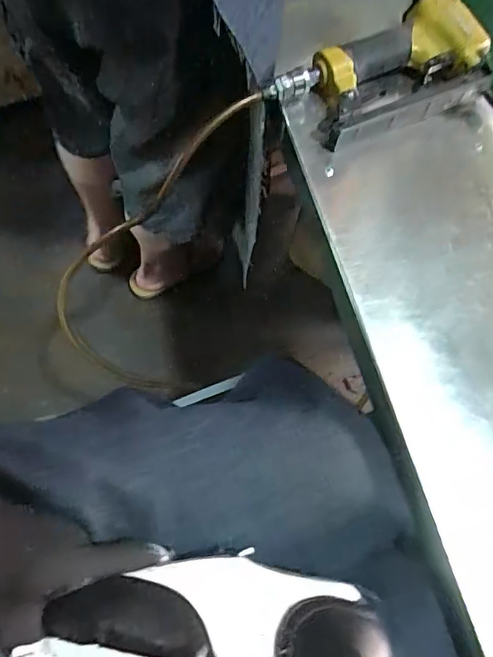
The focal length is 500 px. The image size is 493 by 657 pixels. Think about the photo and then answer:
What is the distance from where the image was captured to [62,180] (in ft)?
3.296

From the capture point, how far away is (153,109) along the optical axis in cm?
67.0

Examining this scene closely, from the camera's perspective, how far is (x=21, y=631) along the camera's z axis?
32.0cm

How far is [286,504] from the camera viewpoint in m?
0.388

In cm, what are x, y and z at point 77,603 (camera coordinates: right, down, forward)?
(-11.1, 18.1, 32.9)

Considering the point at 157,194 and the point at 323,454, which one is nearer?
the point at 323,454

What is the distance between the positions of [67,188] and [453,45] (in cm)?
77.0

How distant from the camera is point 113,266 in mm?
1164

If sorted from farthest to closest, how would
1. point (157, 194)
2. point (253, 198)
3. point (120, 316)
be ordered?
point (120, 316) > point (157, 194) > point (253, 198)

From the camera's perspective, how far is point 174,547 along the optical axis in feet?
1.256

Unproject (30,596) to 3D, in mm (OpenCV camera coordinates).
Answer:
(-142, 176, 328)

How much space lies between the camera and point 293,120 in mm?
525

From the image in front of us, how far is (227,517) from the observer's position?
1.272ft

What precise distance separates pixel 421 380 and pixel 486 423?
5.8cm

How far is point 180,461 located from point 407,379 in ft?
0.628

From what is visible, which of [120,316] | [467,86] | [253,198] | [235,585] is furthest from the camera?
[120,316]

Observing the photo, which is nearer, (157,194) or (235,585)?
(235,585)

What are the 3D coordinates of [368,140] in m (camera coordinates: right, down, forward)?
(0.122, -0.187, 0.498)

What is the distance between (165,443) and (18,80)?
3.512 ft

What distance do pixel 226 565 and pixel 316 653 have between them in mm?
96

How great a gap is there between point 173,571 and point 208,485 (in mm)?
64

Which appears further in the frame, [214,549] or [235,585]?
[214,549]

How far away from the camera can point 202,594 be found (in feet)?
1.138
